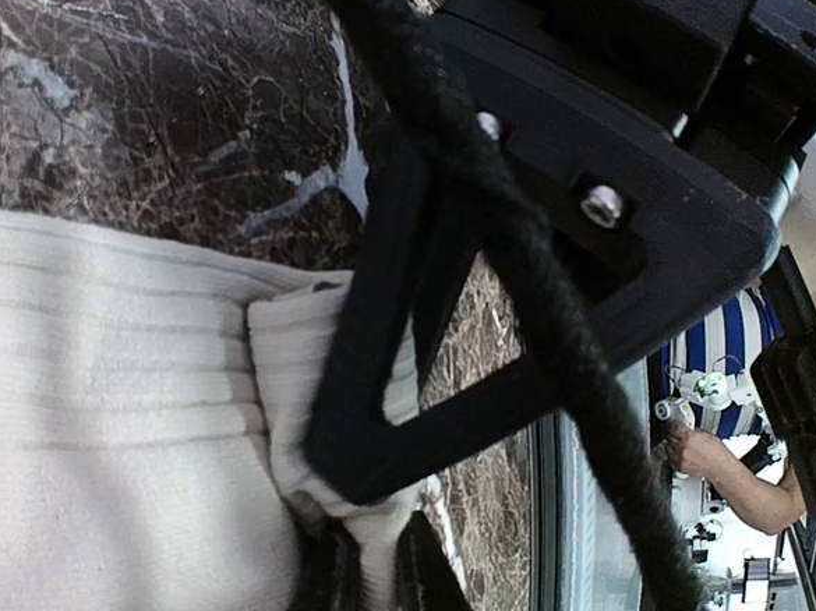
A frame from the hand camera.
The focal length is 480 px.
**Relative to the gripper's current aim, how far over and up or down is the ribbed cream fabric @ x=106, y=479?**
Adjust 41 mm to the left and 35 mm up.

